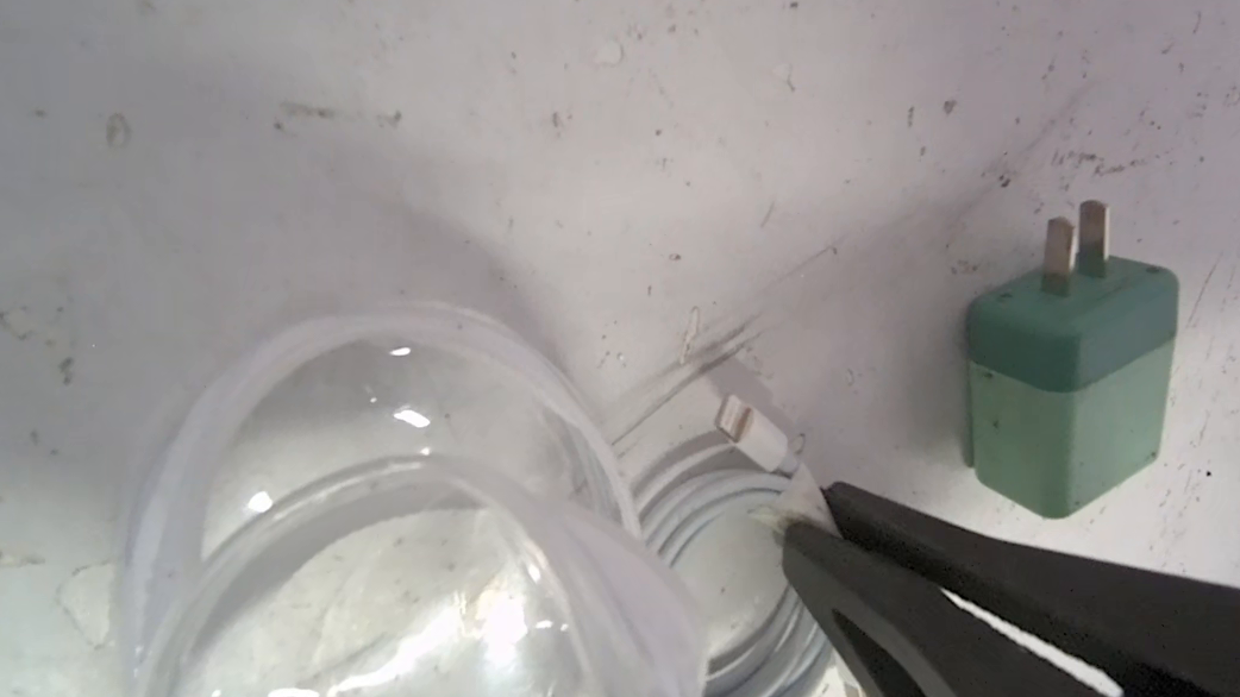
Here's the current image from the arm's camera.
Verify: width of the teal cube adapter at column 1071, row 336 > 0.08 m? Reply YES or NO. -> NO
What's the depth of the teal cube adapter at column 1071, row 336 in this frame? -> About 6.4 in
